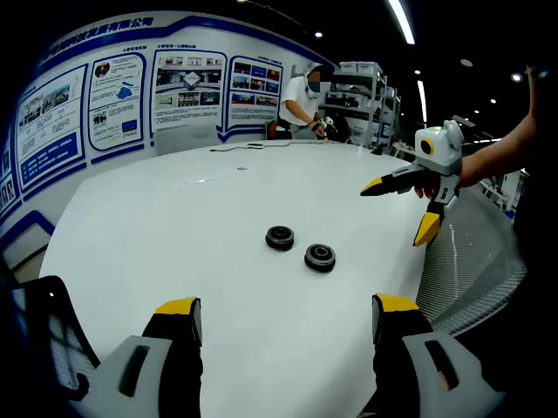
Q1. So how far away from us is the point at (138, 157) in this picture?
A1. about 1538 millimetres

Q2. Estimate the real-world distance between the point at (283, 74) and the person @ (306, 98). Don't guess: give unknown if it isn't shown.
A2. about 1479 millimetres

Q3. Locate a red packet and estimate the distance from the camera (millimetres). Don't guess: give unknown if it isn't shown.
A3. unknown

Q4. Where along the depth axis is the point at (376, 293), counting from the camera?
A4. about 208 millimetres

